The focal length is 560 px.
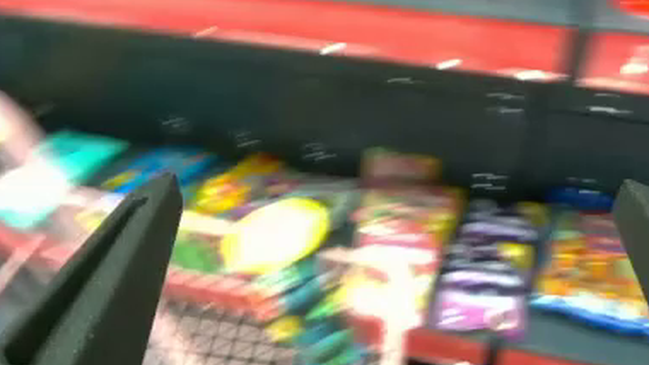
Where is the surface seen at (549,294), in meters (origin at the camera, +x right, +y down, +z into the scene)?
(0.288, 0.143, 0.678)

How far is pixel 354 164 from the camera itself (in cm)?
93.8

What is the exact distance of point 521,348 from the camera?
65.4 centimetres

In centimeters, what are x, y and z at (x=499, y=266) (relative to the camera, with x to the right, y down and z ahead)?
(24.2, 11.7, 73.6)

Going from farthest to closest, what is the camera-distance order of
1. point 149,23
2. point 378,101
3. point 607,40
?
point 378,101, point 149,23, point 607,40

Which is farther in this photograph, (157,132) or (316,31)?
(157,132)

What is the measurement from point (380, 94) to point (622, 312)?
44.7 cm

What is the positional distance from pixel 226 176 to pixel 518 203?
0.466 metres

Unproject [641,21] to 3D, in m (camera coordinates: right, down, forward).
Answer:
(0.239, -0.121, 0.409)

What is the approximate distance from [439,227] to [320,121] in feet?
0.869

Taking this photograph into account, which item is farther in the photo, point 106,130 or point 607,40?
point 106,130

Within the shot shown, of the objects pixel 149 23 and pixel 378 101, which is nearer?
pixel 149 23

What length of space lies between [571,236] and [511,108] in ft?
0.653

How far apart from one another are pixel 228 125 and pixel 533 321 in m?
0.583

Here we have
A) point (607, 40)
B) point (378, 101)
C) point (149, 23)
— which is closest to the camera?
point (607, 40)

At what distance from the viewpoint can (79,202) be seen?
24.07 inches

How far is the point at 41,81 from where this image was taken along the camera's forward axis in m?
1.032

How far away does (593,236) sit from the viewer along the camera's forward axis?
29.38 inches

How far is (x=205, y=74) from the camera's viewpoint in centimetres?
91.1

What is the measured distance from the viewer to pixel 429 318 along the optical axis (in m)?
0.692

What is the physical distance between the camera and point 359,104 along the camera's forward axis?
859 millimetres

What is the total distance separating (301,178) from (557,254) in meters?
0.417

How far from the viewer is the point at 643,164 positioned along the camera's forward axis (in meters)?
0.774
